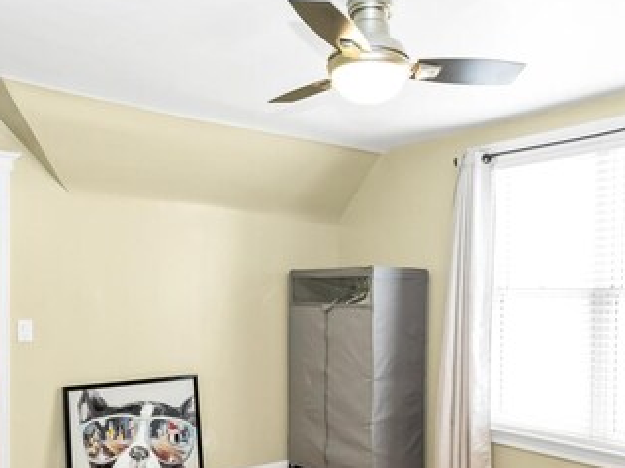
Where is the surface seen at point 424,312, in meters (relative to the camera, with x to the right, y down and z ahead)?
(0.74, 0.55, 4.32)

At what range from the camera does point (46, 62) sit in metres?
2.86

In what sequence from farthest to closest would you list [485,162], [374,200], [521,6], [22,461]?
[374,200] → [485,162] → [22,461] → [521,6]

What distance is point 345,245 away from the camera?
198 inches

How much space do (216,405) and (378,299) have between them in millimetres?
1344

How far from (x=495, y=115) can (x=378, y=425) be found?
200 centimetres

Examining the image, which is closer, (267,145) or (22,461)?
(22,461)

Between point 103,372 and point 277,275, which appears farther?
point 277,275

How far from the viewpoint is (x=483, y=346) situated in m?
3.87

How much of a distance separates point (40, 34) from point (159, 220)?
168cm

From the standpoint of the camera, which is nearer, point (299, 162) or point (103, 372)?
point (103, 372)

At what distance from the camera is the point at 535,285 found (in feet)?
12.6

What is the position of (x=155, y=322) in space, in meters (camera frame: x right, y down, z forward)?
(-1.02, 0.58, 4.00)

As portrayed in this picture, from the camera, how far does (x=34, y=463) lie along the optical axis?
3.37 m

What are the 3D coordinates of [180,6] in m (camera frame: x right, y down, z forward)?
(-0.49, -0.82, 2.37)

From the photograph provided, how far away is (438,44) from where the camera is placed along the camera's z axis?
9.13ft

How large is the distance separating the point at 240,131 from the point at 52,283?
4.79ft

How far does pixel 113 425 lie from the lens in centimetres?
367

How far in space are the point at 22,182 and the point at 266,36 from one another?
172cm

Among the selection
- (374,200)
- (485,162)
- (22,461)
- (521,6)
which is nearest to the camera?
(521,6)

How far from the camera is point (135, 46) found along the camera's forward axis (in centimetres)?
272

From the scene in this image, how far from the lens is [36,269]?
11.4ft

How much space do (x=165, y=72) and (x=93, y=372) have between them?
1.83m
